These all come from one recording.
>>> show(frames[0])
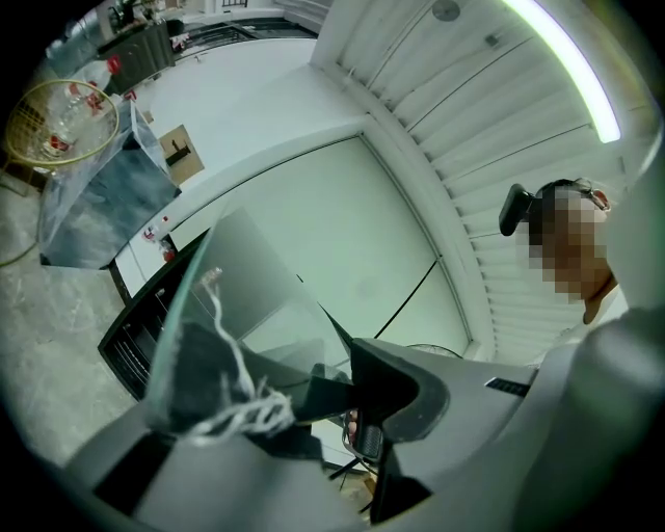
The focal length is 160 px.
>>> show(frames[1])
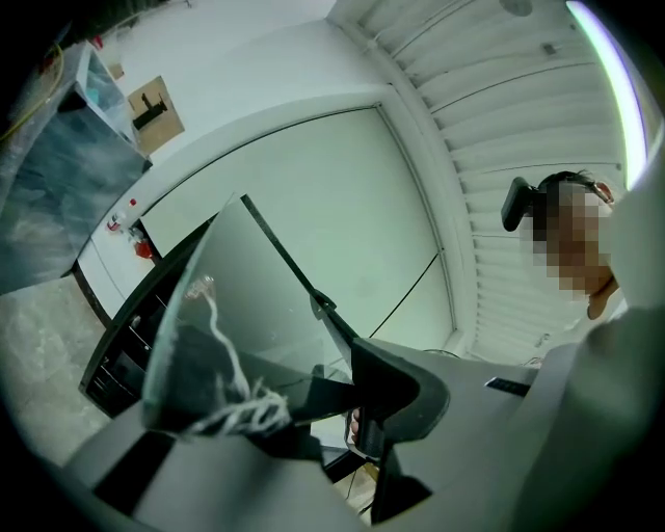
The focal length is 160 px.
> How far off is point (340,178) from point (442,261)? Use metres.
1.67
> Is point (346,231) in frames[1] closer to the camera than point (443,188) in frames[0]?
yes
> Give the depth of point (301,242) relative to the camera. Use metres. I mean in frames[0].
1.17
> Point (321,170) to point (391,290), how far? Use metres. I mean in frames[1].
1.17
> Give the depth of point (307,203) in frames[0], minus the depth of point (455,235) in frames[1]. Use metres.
-0.32
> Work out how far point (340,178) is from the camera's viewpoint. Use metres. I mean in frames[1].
1.05
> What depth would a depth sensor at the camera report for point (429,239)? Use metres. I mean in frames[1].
1.64
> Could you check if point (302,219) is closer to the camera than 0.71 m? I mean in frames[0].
no
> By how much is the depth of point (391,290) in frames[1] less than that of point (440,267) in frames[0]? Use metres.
0.32
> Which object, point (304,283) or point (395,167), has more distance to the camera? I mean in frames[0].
point (395,167)
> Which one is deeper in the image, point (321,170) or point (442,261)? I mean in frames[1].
point (442,261)
